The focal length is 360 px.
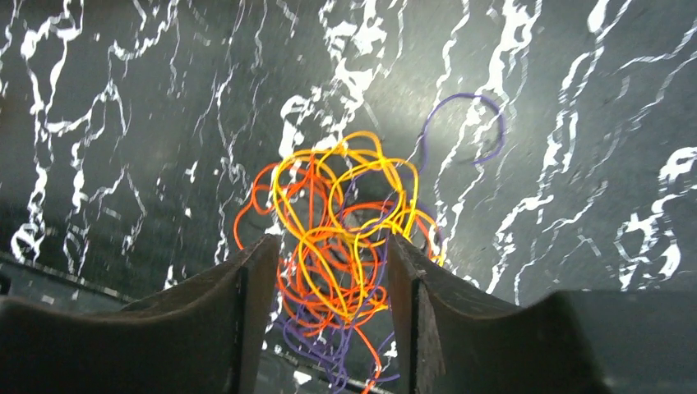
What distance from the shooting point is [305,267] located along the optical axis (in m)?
0.295

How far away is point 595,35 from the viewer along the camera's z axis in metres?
0.248

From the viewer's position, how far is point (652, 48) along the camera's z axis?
0.247 meters

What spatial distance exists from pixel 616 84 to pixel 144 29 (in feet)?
1.157

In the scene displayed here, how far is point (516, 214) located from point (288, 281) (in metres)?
0.192

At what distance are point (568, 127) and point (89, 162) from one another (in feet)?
1.250

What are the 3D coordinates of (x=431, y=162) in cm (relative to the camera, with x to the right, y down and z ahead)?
(6.3, -2.9, 27.3)

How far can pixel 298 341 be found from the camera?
0.311 metres

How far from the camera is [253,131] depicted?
27.9 cm

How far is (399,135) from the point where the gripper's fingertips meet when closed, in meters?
0.147

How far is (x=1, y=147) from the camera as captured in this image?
297 millimetres

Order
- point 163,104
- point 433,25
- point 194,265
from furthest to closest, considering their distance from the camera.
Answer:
point 194,265 > point 163,104 > point 433,25

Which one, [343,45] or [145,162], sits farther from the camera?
[145,162]

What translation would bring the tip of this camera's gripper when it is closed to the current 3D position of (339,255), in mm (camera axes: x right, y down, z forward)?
(0, 27, 141)

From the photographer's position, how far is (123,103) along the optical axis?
0.926 ft

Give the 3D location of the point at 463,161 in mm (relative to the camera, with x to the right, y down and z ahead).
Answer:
(88, -30, 271)

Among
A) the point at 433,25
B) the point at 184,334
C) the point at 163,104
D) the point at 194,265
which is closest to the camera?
the point at 184,334

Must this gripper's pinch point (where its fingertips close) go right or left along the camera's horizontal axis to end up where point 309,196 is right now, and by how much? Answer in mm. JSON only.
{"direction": "left", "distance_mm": 24}

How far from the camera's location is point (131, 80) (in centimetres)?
27.9

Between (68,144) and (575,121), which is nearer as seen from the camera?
(575,121)

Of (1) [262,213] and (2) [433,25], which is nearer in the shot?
(2) [433,25]

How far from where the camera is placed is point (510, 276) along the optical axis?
0.285 metres

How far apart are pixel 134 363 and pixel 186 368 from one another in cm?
1.8

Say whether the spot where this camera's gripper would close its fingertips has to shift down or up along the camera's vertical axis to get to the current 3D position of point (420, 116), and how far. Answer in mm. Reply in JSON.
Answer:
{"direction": "up", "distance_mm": 81}

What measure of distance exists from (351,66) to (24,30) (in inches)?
10.20

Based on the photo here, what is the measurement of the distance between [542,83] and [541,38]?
31 mm

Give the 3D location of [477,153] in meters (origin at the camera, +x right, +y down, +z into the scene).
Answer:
(0.097, -0.036, 0.270)
